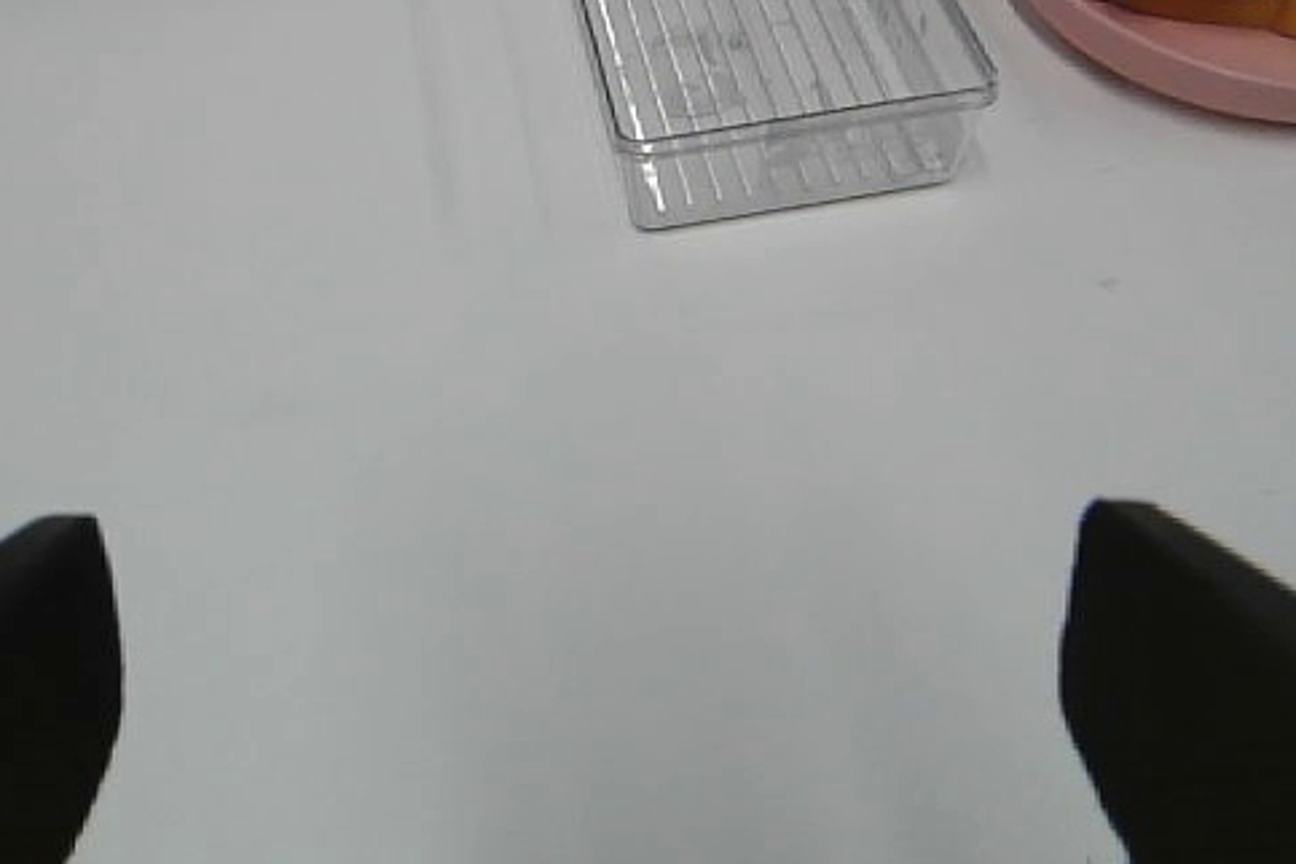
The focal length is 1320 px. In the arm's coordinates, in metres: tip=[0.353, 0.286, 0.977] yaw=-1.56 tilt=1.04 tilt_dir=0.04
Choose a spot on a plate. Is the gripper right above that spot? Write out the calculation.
Plate: pixel (1216, 68)
Where the gripper would land: below the picture
Offset right in the picture ≈ 0.222 m
Offset up in the picture ≈ 0.304 m
Picture right, in the arm's axes = (cos(yaw), sin(yaw)) = (cos(-1.56), sin(-1.56)) = (0.011, -1.000)
Picture up, in the arm's axes = (-sin(yaw), cos(yaw)) = (1.000, 0.011)
Move = offset right · picture right + offset up · picture up = 0.222 · (0.011, -1.000) + 0.304 · (1.000, 0.011) = (0.306, -0.219) m
Target = tip + move = (0.353, 0.286) + (0.306, -0.219) = (0.659, 0.067) m
Length of the move = √(0.306² + (-0.219)²) = 0.376 m
Lined up (within 0.02 m)? 0.376 ≥ 0.02, so no
